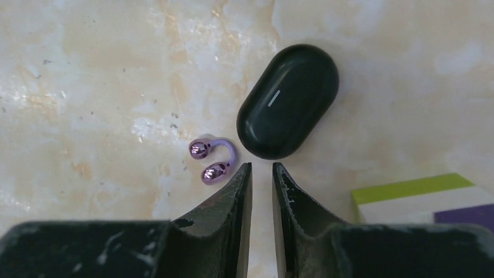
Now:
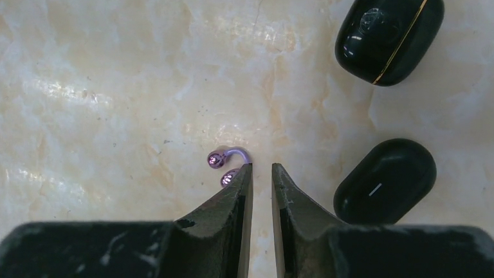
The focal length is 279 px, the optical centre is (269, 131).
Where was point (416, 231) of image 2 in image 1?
on the gripper
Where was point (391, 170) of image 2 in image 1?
[290, 72]
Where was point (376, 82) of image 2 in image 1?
out of view
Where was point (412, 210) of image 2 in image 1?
[323, 133]
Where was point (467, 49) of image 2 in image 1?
out of view
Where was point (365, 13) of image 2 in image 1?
out of view
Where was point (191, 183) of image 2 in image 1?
[78, 114]
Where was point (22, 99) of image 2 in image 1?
out of view
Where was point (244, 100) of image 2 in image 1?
[136, 8]
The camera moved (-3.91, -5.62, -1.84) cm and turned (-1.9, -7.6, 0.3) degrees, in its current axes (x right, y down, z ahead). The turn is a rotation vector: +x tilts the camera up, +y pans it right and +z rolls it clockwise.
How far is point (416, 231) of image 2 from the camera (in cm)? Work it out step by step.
Match in image 1: it moves with the camera, so can't triangulate
Depth ≈ 3.4 cm
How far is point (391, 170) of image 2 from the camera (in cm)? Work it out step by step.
Match in image 1: (290, 72)
Lens distortion: small
With the camera's turn undone = (290, 72) rotated by (1.9, 7.6, -0.3) degrees = (328, 61)
Disparity in y = 61 - 170 = -109 px
Pixels from centre = 61 - 131 = -70 px
Depth = (focal length * move down - pixels from centre * move ahead) / disparity = (279 * (-5.62) - (-70) * (-1.84)) / (-109) = (-1567.98 - 128.8) / (-109) = -1696.78 / (-109) = 15.6 cm
